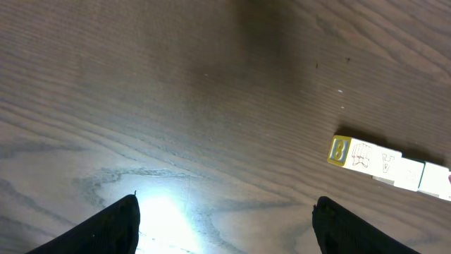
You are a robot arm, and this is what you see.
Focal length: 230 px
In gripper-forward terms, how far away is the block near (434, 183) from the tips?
Something like 119 millimetres.
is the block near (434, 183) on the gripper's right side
Yep
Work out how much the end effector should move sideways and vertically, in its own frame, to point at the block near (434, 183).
Move the gripper 220 millimetres to the right and 87 millimetres down.
